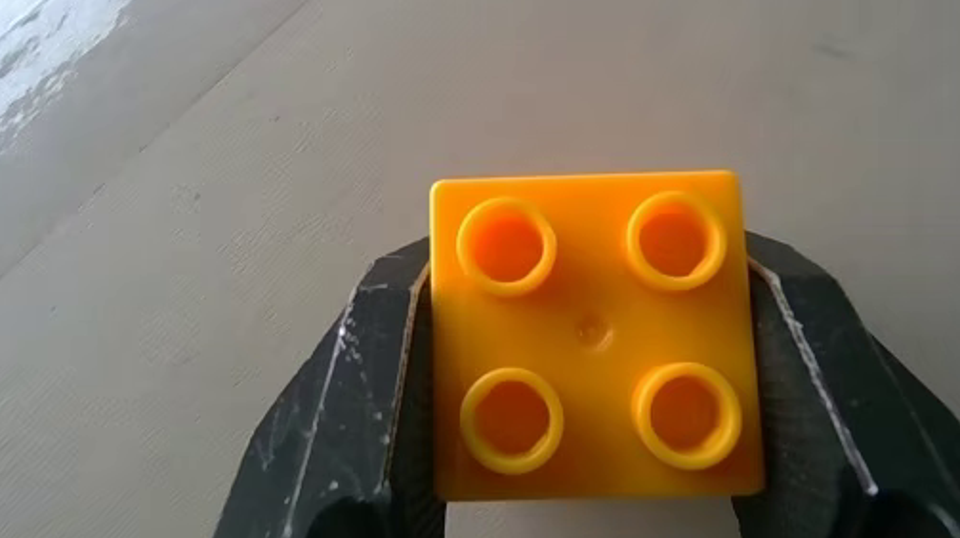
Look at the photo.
(1) What's the grasp width for the yellow cube at x=596, y=361? Reply in plain English.
Solution: Close to 0.033 metres.
(2) From where this photo was taken, how far away is the yellow cube at x=596, y=361? Reply in plain English.
Solution: Its depth is about 0.078 metres.
